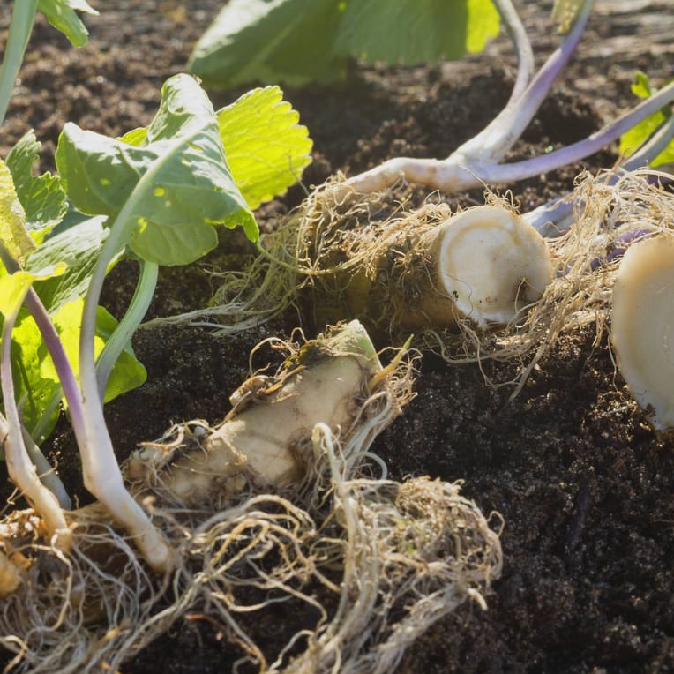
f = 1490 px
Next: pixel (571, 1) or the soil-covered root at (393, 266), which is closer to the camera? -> The soil-covered root at (393, 266)
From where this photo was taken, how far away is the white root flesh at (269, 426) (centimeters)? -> 52.6 centimeters
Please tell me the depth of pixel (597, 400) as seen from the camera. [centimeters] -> 57.9 centimeters
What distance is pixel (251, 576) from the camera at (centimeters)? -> 51.0 centimeters
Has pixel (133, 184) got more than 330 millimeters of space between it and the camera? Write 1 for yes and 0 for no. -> 1
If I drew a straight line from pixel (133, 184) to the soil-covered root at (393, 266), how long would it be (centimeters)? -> 13.0 centimeters
